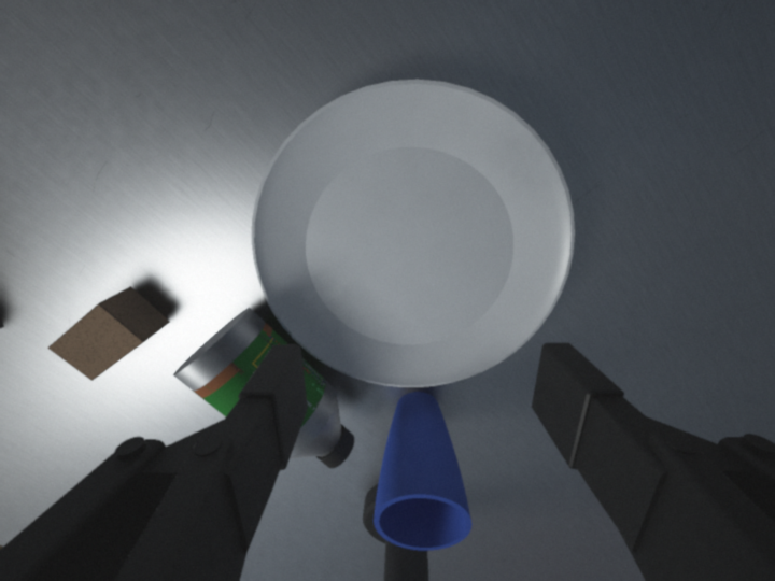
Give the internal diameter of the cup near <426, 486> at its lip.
5.2 cm
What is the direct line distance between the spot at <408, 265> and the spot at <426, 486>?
13.2 cm
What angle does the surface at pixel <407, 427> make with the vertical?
8°
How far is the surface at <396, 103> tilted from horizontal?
26°
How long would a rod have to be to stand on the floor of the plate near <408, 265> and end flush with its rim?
1.3 cm
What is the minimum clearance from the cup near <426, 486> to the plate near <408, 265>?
1.7 cm
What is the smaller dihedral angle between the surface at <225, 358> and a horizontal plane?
39°
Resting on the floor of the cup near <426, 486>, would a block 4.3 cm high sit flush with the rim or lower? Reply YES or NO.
YES
